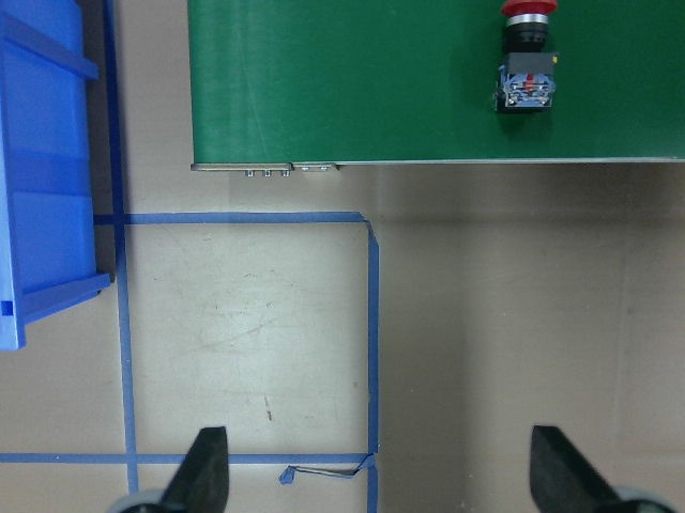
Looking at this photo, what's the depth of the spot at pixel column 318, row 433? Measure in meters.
0.491 m
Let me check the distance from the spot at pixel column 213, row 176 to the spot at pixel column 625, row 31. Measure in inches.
14.3 in
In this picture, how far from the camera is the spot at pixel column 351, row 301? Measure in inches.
18.7 in
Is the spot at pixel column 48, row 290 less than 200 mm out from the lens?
no
